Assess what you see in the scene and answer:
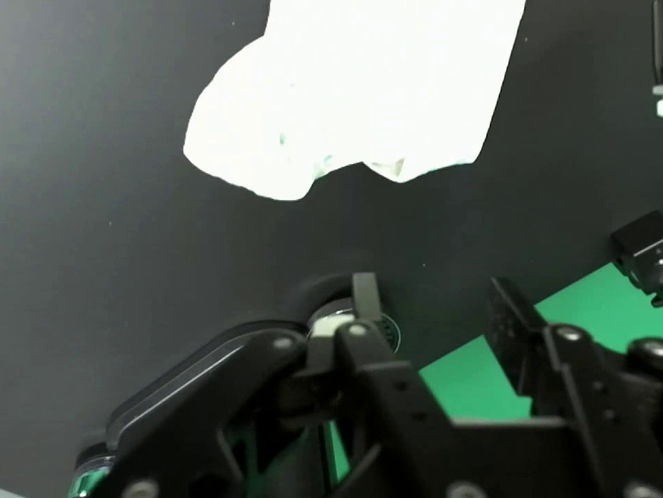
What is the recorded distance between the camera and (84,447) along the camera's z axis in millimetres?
554

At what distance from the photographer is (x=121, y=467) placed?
0.08m

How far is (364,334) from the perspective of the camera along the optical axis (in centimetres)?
12.5

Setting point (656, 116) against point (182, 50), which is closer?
point (182, 50)

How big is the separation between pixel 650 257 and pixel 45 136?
487 millimetres

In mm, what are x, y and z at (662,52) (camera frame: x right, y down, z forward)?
(139, -83, 211)

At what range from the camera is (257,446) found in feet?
0.34

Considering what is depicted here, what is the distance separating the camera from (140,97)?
34.8 centimetres

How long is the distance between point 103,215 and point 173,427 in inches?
13.53

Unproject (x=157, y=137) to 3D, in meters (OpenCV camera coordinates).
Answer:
(-0.124, -0.080, 0.367)

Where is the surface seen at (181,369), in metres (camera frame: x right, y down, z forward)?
(-0.146, 0.117, 0.496)

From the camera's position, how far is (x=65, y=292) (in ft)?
1.42

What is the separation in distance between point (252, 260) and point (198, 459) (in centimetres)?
36.4

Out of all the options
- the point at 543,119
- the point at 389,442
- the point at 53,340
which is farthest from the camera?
the point at 53,340

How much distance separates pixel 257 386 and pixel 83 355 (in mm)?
438

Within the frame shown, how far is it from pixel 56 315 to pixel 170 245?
0.406 ft

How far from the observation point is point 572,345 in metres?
0.12

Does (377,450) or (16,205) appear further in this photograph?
(16,205)

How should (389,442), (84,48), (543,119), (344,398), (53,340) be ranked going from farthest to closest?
(53,340), (543,119), (84,48), (344,398), (389,442)

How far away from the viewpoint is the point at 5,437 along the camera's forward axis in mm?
531

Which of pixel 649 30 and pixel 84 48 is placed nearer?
pixel 84 48

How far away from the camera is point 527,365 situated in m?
0.14

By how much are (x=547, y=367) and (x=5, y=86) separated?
36.2 cm
